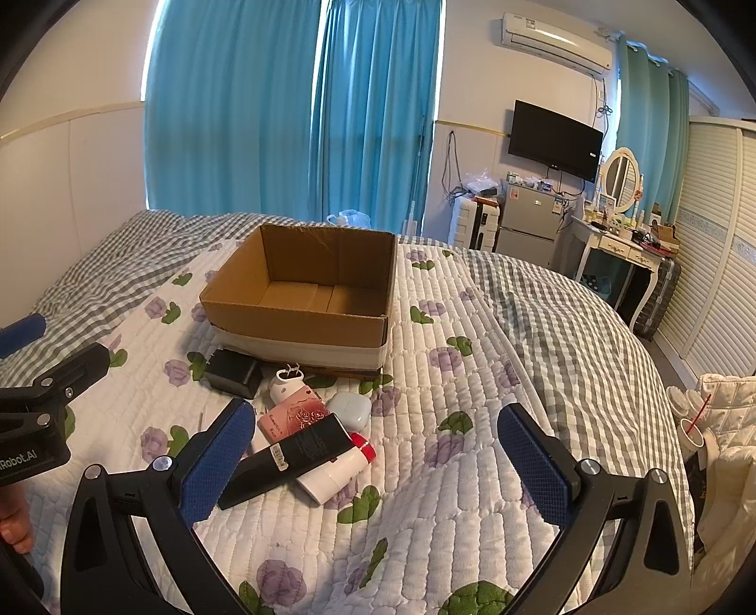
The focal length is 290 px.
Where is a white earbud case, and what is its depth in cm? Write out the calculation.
Pixel: (348, 409)
Edges: (336, 392), (368, 424)
Span in pixels = sqrt((368 - 336)^2 + (424 - 392)^2) = 45 px
Real span: about 5.1 cm
Distance = focal length * real span / span in pixels = 290 * 5.1 / 45 = 32.9 cm
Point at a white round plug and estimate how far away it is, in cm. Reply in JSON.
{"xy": [288, 382], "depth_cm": 30.6}
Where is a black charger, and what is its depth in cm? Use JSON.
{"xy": [232, 373], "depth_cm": 31.1}
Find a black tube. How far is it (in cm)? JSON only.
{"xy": [288, 456], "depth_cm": 22.8}
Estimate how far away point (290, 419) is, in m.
0.27
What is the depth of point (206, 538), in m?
0.17
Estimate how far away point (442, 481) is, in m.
0.20
